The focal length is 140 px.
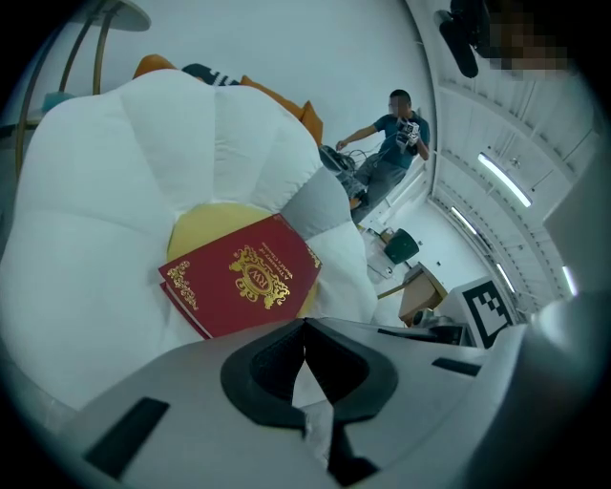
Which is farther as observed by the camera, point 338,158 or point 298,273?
point 338,158

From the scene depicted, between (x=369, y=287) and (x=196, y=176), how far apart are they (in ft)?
1.838

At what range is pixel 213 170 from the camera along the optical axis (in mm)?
307

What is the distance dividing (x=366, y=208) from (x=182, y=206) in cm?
148.0

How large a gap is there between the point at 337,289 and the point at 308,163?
458 millimetres

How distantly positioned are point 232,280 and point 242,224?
0.202m

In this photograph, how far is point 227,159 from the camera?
0.320 m

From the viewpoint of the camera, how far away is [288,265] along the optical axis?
269 millimetres

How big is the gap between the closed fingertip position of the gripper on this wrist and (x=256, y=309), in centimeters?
10.3

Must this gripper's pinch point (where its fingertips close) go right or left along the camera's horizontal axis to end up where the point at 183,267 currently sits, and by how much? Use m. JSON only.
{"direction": "left", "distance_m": 0.147}

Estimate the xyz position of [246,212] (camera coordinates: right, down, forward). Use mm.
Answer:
(-164, -95, 394)

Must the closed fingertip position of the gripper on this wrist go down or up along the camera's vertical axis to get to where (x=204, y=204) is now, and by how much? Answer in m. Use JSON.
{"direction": "up", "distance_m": 0.154}

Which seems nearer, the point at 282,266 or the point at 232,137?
the point at 282,266

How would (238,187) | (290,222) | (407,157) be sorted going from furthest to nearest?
(407,157)
(290,222)
(238,187)

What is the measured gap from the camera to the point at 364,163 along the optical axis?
132.5cm

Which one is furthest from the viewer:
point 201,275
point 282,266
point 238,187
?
point 238,187

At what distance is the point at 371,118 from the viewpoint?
138.0cm

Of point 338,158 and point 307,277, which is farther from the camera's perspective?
point 338,158

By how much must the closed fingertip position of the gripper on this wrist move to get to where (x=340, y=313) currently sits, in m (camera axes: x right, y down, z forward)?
(0.081, 0.113, 0.213)

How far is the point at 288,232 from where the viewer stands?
1.066 ft

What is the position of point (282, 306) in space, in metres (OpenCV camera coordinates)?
(-0.033, 0.094, 0.210)

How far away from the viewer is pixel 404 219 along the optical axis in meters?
4.660

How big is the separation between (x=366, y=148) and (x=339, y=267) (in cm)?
212.1

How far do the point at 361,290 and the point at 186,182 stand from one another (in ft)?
1.695

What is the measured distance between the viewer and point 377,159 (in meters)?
1.211

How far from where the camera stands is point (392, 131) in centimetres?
104.4

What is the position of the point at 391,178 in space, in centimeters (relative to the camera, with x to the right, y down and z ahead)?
(86.6, -65.9, 120.7)
